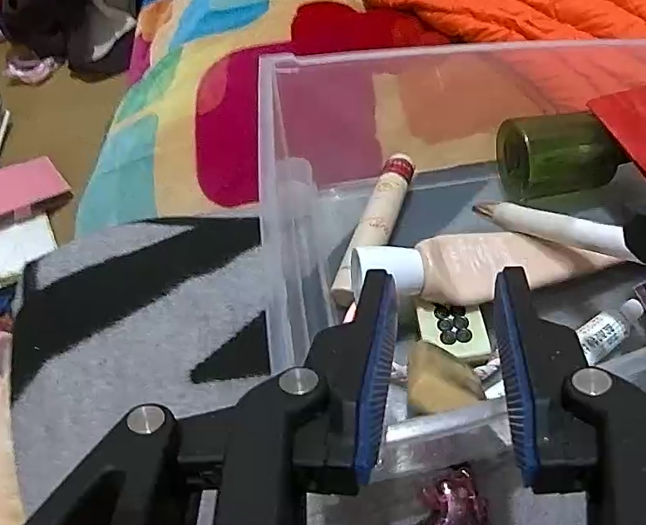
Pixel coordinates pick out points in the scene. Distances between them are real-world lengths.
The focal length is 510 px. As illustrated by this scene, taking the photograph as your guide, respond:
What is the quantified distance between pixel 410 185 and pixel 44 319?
198mm

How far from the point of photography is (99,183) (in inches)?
17.14

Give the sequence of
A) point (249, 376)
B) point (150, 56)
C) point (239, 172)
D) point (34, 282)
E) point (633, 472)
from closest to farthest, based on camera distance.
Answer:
point (633, 472) → point (249, 376) → point (34, 282) → point (239, 172) → point (150, 56)

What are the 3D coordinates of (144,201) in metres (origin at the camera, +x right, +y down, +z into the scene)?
(-0.143, -0.041, 0.388)

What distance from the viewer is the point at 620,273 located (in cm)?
21.0

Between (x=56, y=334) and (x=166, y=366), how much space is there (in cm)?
6.5

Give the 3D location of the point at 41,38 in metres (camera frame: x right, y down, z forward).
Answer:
(-0.520, -0.345, 0.741)

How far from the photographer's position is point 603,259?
0.658 ft

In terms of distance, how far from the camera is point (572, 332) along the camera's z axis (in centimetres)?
9.0

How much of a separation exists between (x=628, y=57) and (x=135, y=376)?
11.04 inches

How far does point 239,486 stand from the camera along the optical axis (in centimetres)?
6.7

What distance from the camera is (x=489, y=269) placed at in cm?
19.5

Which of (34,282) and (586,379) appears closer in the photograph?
(586,379)

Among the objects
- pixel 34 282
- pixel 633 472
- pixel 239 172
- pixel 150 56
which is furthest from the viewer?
pixel 150 56

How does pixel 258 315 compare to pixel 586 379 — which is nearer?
pixel 586 379

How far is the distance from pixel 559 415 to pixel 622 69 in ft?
0.728

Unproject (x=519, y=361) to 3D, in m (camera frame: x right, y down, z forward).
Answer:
(0.034, 0.019, 0.087)

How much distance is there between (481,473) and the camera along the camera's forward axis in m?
0.171

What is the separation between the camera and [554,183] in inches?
8.88

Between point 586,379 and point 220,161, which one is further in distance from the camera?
point 220,161

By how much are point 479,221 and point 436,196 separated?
26mm

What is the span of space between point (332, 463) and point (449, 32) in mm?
452

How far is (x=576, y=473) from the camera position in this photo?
0.218 ft
